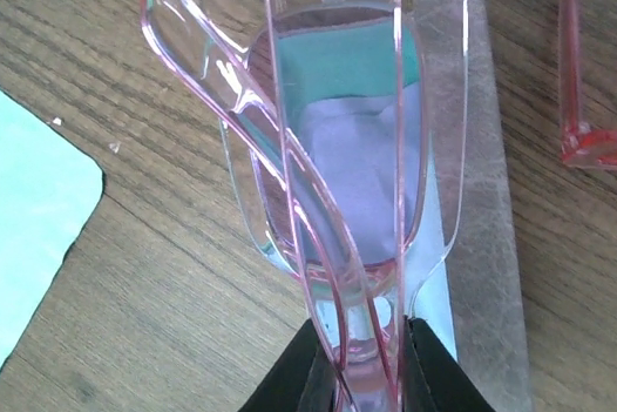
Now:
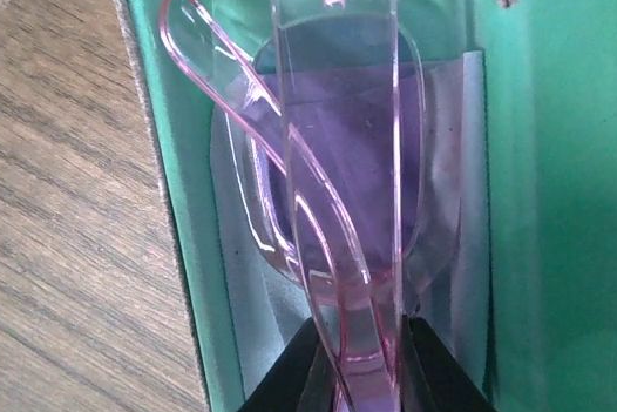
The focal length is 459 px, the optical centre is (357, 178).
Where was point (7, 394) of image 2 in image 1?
[182, 291]
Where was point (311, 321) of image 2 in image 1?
on the gripper
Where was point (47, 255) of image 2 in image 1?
[211, 205]
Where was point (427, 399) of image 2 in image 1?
on the gripper
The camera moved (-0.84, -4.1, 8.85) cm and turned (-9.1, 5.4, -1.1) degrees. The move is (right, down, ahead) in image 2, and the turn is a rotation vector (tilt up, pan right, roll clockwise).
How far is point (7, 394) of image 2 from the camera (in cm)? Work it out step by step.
Same point in image 1: (182, 291)
Lens distortion: small
Corrected for the turn = (182, 291) rotated by (9.1, -5.4, 1.1) degrees = (134, 215)
Parallax in y = 215 − 394 = -179 px
Pixels from centre = 215 − 178 = 37 px
Depth = (focal length × move down − pixels from centre × move ahead) / parallax = (459 × (-4.1) − 37 × 8.85) / (-179) = (-1881.9 − 327.45) / (-179) = -2209.35 / (-179) = 12.3 cm
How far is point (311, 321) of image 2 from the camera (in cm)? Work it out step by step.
Same point in image 1: it moves with the camera, so can't triangulate
Estimated depth ≈ 8.8 cm
